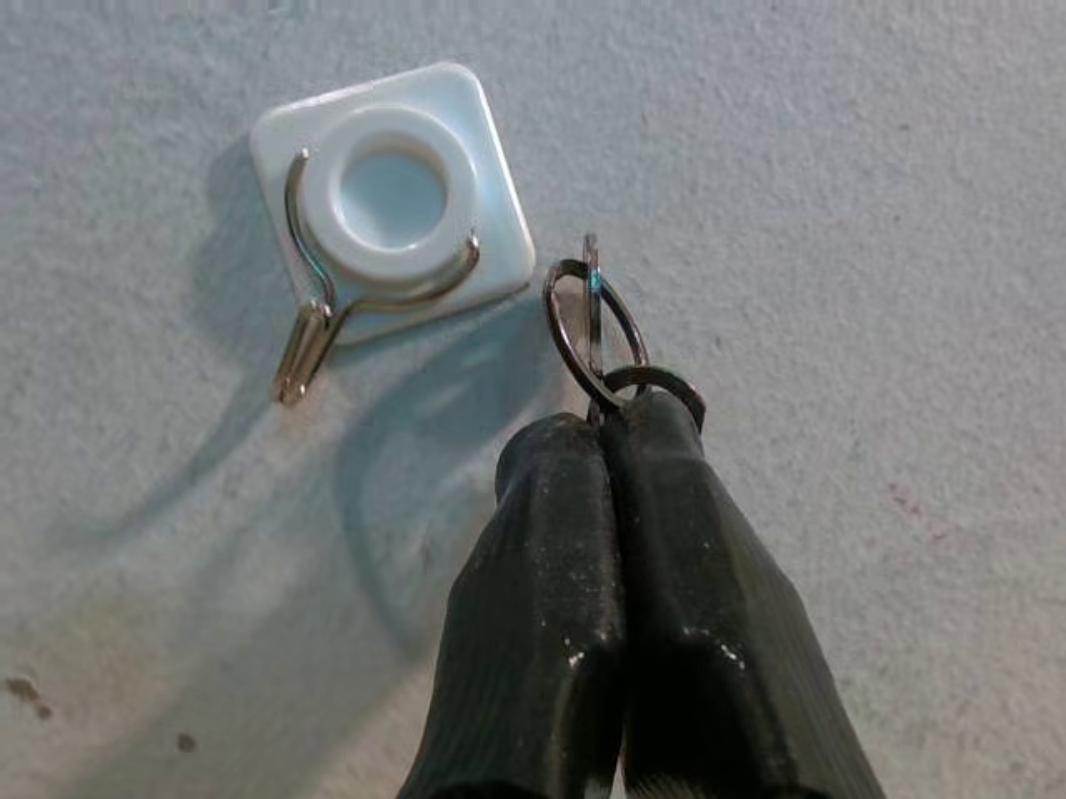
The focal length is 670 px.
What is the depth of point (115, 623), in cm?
12.5
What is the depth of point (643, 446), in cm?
7.8
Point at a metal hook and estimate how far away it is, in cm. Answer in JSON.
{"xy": [317, 325], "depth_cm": 11.9}
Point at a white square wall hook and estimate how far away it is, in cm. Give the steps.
Position in the image: (387, 183)
Edges: (333, 92), (406, 325)
Size in pixels = √((406 - 333)² + (325 - 92)²) = 244 px
Real size ≈ 4.3 cm
Depth = focal length · real size / size in pixels = 670 · 4.3 / 244 = 11.8 cm
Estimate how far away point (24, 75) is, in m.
0.114
